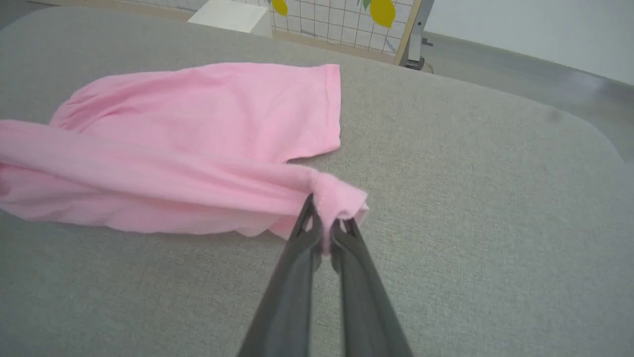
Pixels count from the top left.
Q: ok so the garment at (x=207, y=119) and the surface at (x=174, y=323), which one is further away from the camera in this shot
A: the garment at (x=207, y=119)
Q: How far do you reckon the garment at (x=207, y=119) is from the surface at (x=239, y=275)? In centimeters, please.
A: approx. 17.5 cm
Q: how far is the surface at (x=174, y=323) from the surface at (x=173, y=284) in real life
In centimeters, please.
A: approx. 3.1 cm
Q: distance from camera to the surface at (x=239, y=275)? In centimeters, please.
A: approx. 21.5 cm
